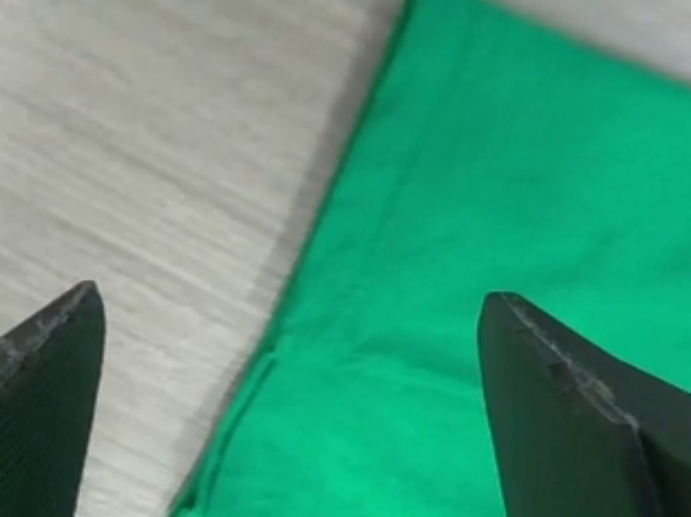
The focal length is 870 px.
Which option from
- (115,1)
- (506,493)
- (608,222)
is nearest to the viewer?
(506,493)

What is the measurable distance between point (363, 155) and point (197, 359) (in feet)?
0.249

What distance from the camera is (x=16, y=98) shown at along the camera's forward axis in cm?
22.5

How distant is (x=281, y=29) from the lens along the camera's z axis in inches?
8.69

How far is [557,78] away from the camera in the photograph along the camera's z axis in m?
0.225

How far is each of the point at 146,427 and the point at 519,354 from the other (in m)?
0.161

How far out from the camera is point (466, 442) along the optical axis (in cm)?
25.9

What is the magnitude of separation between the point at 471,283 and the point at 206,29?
99mm

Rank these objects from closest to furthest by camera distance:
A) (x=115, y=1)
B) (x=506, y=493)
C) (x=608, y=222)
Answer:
1. (x=506, y=493)
2. (x=115, y=1)
3. (x=608, y=222)

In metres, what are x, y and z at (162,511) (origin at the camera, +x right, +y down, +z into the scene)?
(-0.056, 0.077, 0.266)

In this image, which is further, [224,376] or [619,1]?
[224,376]

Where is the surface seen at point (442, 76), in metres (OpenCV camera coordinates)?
(0.025, -0.047, 0.224)

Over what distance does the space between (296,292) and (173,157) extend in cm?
5.0

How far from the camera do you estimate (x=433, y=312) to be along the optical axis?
0.804 ft

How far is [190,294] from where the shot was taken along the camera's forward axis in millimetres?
244

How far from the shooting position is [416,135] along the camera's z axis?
0.229 metres

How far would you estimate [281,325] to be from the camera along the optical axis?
246mm

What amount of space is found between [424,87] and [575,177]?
4.8cm

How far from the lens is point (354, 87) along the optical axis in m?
0.226

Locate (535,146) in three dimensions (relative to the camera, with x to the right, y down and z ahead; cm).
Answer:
(5.0, -3.0, 23.0)

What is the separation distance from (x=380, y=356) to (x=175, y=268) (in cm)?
6.3

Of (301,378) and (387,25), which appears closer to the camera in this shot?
(387,25)

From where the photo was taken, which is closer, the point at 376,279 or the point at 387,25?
the point at 387,25
